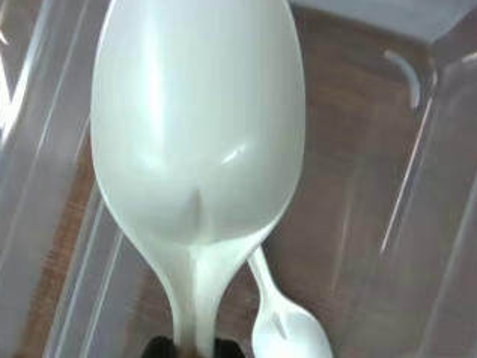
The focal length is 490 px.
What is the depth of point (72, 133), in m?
0.263
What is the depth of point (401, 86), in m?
0.246
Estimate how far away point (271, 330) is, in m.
0.252
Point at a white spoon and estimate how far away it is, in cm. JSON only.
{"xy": [289, 340], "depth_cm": 25.1}
